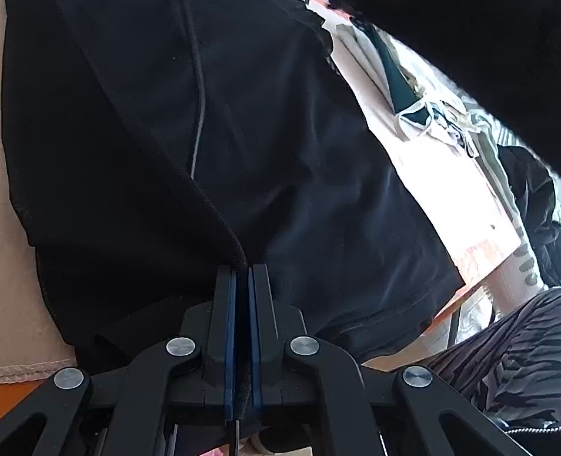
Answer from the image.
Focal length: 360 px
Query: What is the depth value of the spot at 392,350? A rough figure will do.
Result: 22 cm
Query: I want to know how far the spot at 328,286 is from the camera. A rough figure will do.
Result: 21 cm
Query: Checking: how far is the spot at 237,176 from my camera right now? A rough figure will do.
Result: 21 cm
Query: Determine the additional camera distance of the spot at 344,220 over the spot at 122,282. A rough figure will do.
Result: 12 cm
